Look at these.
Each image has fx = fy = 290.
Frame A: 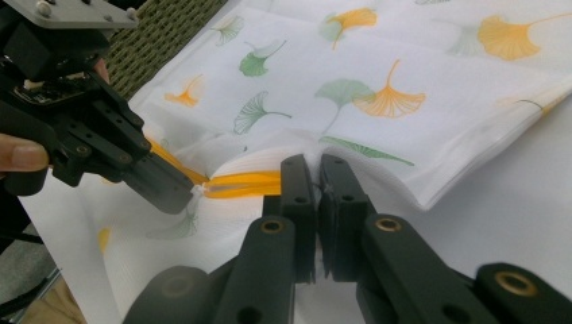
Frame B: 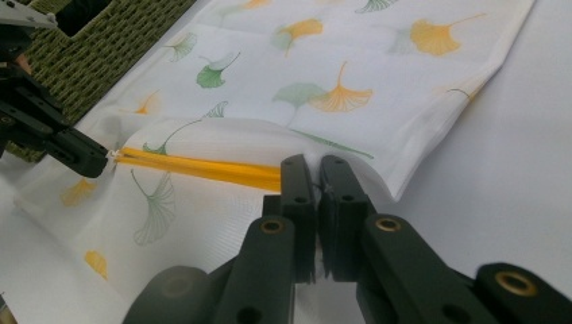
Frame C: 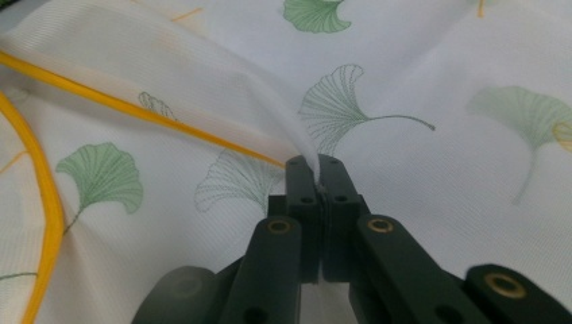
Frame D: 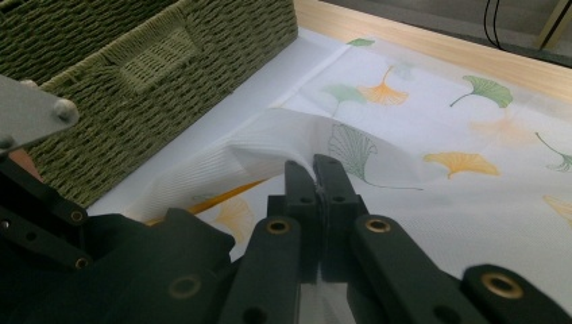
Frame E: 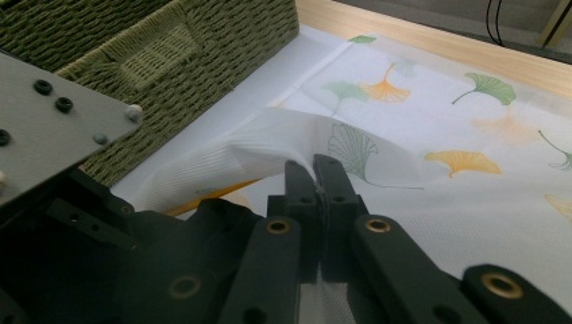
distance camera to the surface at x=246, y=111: 34.7 cm.
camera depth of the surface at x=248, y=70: 38.0 cm.
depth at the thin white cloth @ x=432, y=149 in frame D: 27.6 cm.
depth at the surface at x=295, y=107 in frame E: 33.4 cm.
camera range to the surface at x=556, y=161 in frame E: 24.5 cm.
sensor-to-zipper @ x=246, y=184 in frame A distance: 15.6 cm.
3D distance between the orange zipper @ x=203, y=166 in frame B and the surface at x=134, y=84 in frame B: 29.5 cm.
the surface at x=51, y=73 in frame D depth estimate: 44.1 cm.
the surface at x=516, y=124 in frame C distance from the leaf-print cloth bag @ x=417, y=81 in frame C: 4.7 cm.
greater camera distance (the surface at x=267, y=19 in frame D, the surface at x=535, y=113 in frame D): The surface at x=267, y=19 in frame D.
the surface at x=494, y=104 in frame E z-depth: 28.7 cm.
